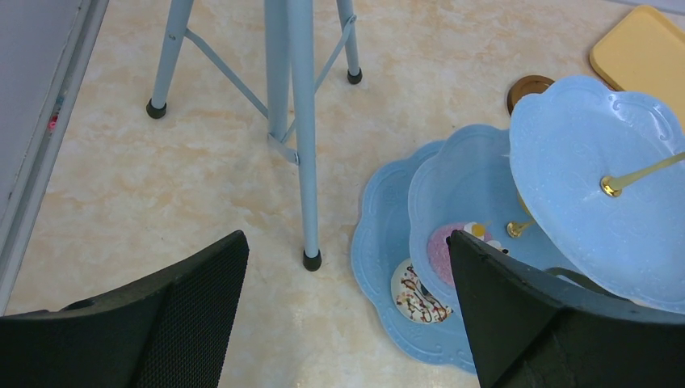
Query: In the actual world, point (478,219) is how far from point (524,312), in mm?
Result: They're about 237 mm apart.
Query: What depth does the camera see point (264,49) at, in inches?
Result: That's 17.9 in.
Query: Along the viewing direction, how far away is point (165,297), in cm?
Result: About 8.3 cm.
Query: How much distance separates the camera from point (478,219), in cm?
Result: About 31.1 cm from the camera.
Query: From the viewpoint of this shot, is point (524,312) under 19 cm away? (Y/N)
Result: Y
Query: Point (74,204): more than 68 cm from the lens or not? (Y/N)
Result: N
